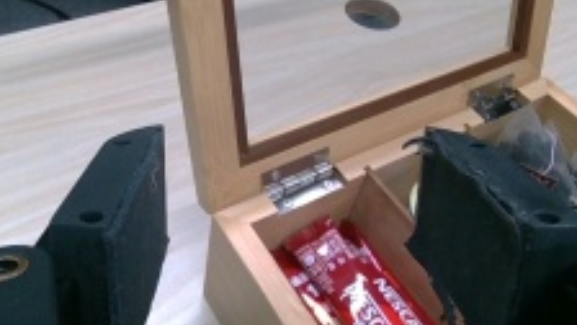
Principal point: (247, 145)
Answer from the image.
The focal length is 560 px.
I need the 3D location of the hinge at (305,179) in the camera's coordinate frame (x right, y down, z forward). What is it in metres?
(0.027, 0.016, 0.262)
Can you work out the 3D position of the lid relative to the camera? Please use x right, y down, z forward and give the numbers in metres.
(0.047, -0.043, 0.262)
